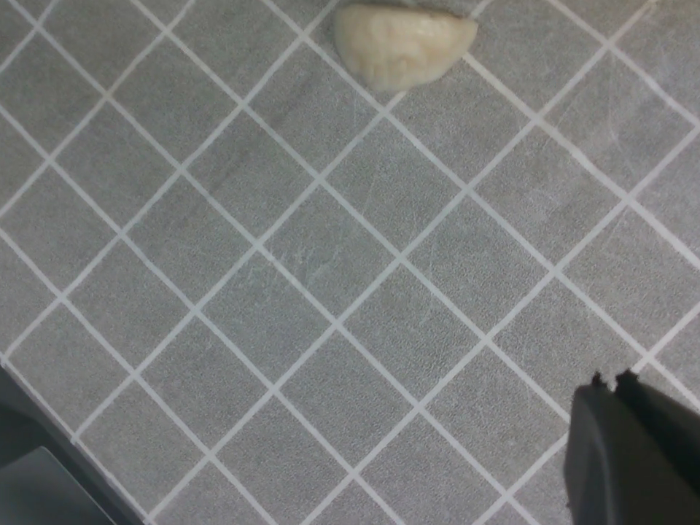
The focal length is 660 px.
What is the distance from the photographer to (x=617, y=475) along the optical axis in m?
0.085

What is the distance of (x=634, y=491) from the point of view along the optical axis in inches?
3.24

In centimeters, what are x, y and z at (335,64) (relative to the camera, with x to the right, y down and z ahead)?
(-0.6, -8.4, 28.2)

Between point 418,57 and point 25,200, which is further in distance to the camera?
point 25,200

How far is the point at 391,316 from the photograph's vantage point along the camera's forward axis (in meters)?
0.272

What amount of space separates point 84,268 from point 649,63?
0.250 meters

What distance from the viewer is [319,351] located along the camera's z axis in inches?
10.84

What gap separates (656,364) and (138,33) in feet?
0.845

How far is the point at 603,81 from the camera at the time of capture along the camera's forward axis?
10.40 inches

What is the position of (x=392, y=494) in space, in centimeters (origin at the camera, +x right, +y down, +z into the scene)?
(1.7, 9.4, 26.8)

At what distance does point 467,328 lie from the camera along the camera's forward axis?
0.267 metres

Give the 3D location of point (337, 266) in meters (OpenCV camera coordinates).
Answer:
(-0.005, 0.002, 0.276)

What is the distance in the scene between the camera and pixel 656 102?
0.261 metres

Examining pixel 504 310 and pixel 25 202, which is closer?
pixel 504 310

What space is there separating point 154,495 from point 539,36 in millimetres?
249

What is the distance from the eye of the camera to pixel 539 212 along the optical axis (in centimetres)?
26.5

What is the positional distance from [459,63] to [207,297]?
144 mm

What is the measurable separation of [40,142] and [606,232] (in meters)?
0.247

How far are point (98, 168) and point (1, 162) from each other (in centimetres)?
4.7

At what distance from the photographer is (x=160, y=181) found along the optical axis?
0.954 feet
